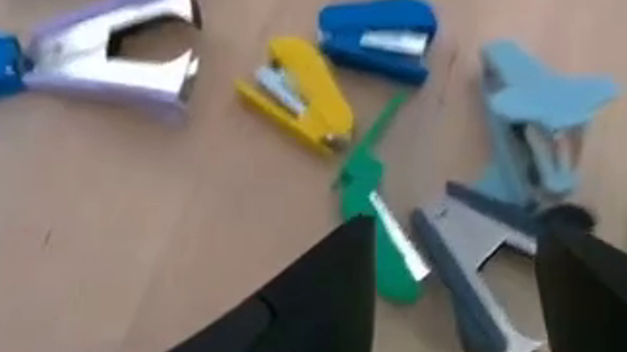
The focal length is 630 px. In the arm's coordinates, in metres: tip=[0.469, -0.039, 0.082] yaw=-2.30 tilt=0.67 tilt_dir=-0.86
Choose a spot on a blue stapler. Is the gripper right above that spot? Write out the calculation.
Blue stapler: at (378, 37)
Spot straight below the gripper: (413, 285)
Offset right in the image ≈ -0.012 m
Offset up in the image ≈ 0.078 m
Image right, in the arm's axes = (cos(yaw), sin(yaw)) = (cos(-2.30), sin(-2.30)) = (-0.666, -0.746)
Image up, in the arm's axes = (-sin(yaw), cos(yaw)) = (0.746, -0.666)
Move = offset right · image right + offset up · image up = -0.012 · (-0.666, -0.746) + 0.078 · (0.746, -0.666) = (0.066, -0.043) m
Target = tip + move = (0.469, -0.039) + (0.066, -0.043) = (0.535, -0.082) m
Length of the move = √(0.066² + (-0.043)²) = 0.079 m
Lined up (within 0.02 m)? 0.079 ≥ 0.02, so no
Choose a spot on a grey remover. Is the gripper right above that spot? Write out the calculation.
Grey remover: at (465, 238)
Spot straight below the gripper: (413, 285)
Offset right in the image ≈ 0.016 m
Offset up in the image ≈ 0.014 m
Image right, in the arm's axes = (cos(yaw), sin(yaw)) = (cos(-2.30), sin(-2.30)) = (-0.666, -0.746)
Image up, in the arm's axes = (-sin(yaw), cos(yaw)) = (0.746, -0.666)
Move = offset right · image right + offset up · image up = 0.016 · (-0.666, -0.746) + 0.014 · (0.746, -0.666) = (0.000, -0.021) m
Target = tip + move = (0.469, -0.039) + (0.000, -0.021) = (0.469, -0.060) m
Length of the move = √(0.000² + (-0.021)²) = 0.021 m
Lined up (within 0.02 m)? 0.021 ≥ 0.02, so no
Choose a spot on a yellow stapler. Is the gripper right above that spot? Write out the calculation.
Yellow stapler: at (297, 99)
Spot straight below the gripper: (413, 285)
Offset right in the image ≈ -0.037 m
Offset up in the image ≈ 0.055 m
Image right, in the arm's axes = (cos(yaw), sin(yaw)) = (cos(-2.30), sin(-2.30)) = (-0.666, -0.746)
Image up, in the arm's axes = (-sin(yaw), cos(yaw)) = (0.746, -0.666)
Move = offset right · image right + offset up · image up = -0.037 · (-0.666, -0.746) + 0.055 · (0.746, -0.666) = (0.066, -0.009) m
Target = tip + move = (0.469, -0.039) + (0.066, -0.009) = (0.535, -0.048) m
Length of the move = √(0.066² + (-0.009)²) = 0.067 m
Lined up (within 0.02 m)? 0.067 ≥ 0.02, so no
